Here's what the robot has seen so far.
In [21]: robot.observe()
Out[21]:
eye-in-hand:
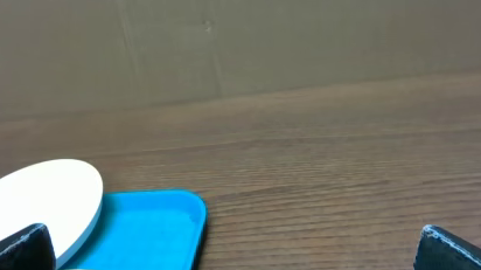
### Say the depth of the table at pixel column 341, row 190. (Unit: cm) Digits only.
39.0

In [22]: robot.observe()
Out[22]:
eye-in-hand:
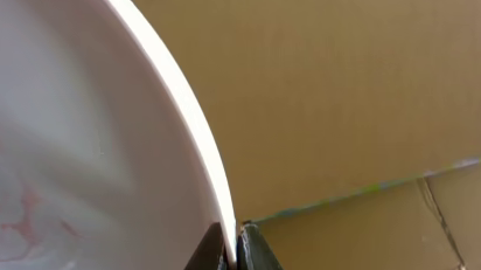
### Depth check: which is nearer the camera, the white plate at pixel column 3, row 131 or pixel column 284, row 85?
white plate at pixel column 3, row 131

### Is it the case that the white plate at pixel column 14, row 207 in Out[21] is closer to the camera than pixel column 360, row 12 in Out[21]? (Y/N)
Y

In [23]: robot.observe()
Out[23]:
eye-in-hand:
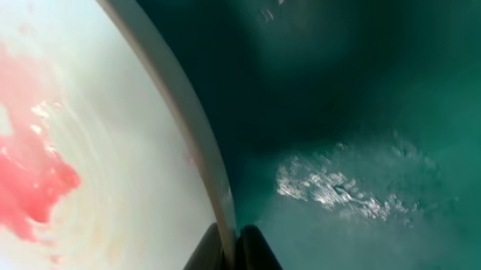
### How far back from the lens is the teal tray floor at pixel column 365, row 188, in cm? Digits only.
11.6

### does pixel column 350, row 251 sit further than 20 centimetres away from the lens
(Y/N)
N

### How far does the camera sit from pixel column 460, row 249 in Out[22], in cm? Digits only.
72.6

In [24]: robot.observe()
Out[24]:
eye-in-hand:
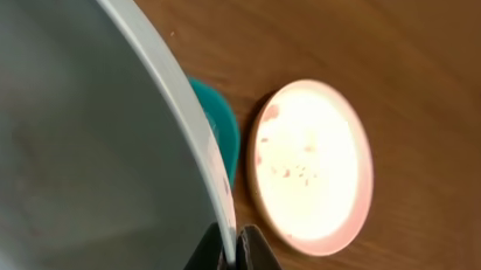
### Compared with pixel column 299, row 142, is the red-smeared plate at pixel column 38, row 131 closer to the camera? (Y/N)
Y

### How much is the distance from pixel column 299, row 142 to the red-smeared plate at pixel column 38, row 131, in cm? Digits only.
32.5

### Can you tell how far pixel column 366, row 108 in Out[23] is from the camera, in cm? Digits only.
10.6

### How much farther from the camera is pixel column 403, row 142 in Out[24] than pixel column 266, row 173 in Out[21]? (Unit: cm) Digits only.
12.8

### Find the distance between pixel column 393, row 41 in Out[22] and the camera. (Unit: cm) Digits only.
54.6

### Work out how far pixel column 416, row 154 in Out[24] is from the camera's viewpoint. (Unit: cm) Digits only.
58.1

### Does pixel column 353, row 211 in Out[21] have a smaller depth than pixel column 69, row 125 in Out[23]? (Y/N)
N

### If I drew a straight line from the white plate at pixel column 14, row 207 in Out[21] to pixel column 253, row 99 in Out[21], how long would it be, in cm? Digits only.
36.4

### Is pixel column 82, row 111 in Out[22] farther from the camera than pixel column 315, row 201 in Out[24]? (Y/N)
N

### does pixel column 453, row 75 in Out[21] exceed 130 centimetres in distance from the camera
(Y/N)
N

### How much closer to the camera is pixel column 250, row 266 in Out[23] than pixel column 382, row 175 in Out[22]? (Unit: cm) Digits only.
72.6

